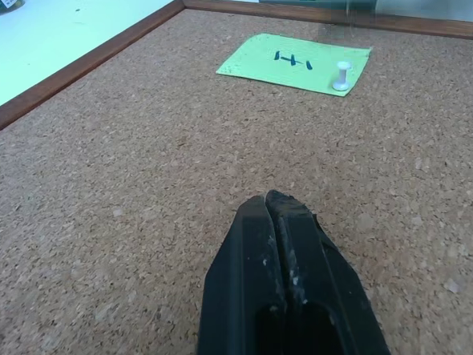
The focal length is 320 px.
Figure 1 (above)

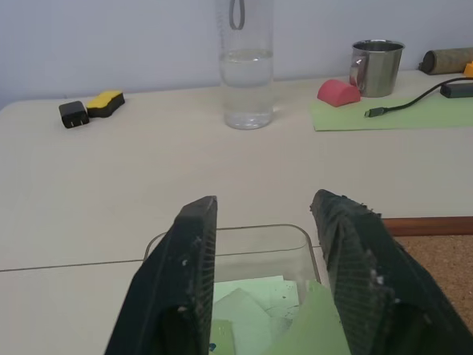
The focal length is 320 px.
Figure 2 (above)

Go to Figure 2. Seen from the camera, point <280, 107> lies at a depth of 50 centimeters.
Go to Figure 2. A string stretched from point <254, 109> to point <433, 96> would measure 30 centimeters.
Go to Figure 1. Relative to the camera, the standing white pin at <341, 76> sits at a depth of 15 centimeters.
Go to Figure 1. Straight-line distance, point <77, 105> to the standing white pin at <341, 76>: 14 centimeters.
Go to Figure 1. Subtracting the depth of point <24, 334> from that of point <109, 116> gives 7 centimeters.
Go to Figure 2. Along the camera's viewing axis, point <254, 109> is 42 centimeters out.
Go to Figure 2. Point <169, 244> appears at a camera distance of 7 centimeters.
